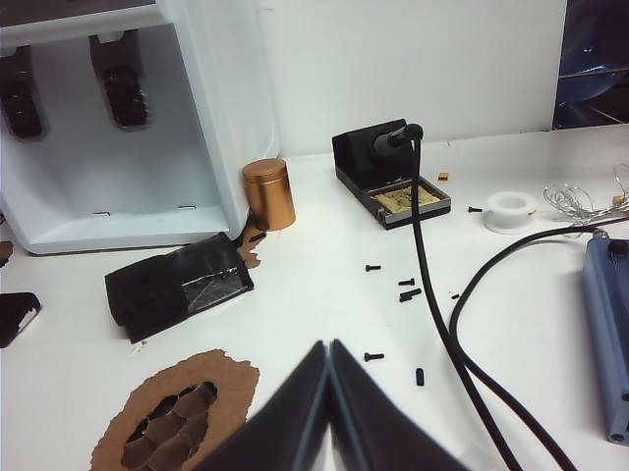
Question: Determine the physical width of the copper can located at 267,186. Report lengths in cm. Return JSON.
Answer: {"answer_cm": 4.4}

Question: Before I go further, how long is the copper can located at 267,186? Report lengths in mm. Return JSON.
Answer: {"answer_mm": 75}

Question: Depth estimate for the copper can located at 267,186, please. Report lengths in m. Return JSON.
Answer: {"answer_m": 0.447}

